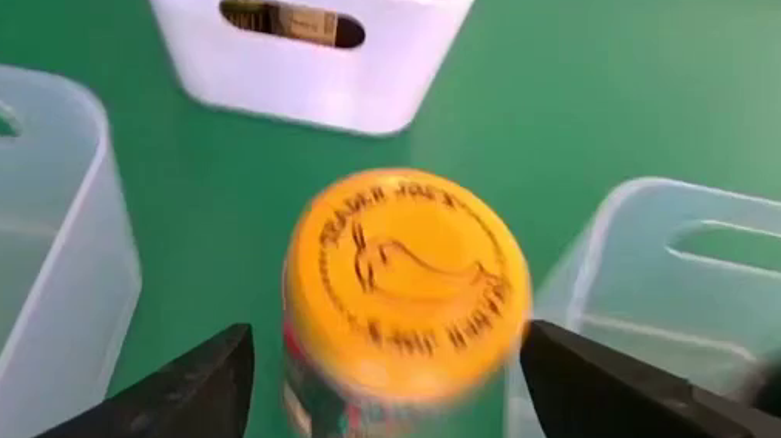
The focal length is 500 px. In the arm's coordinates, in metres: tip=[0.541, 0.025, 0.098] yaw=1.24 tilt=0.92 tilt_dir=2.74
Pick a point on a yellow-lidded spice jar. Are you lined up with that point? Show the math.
Yellow-lidded spice jar: at (406, 304)
Spot straight below the gripper: (383, 350)
Gap right in the image ≈ 0.001 m
Gap up in the image ≈ 0.001 m
Image right, in the arm's axes = (cos(yaw), sin(yaw)) = (cos(1.24), sin(1.24)) = (0.325, 0.946)
Image up, in the arm's axes = (-sin(yaw), cos(yaw)) = (-0.946, 0.325)
Move = gap right × image right + gap up × image up = 0.001 × (0.325, 0.946) + 0.001 × (-0.946, 0.325) = (-0.001, 0.001) m
Goal = tip + move = (0.541, 0.025) + (-0.001, 0.001) = (0.540, 0.026) m
Distance to move = √((-0.001)² + 0.001²) = 0.001 m
Lined up (within 0.02 m)? 0.001 < 0.02, so yes
